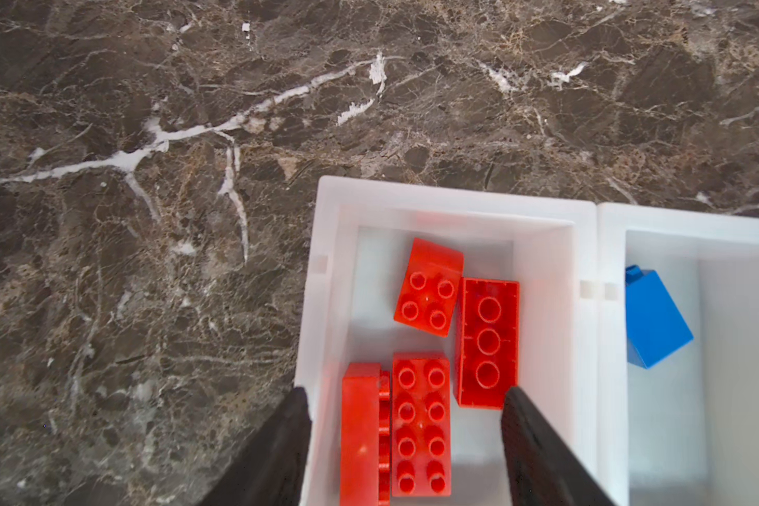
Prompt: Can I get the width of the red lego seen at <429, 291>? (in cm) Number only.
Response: 3.1

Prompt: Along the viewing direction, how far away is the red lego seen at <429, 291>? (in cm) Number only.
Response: 20.1

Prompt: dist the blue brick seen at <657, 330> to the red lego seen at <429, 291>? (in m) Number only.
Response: 0.122

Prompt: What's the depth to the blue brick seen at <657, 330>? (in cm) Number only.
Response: 18.5

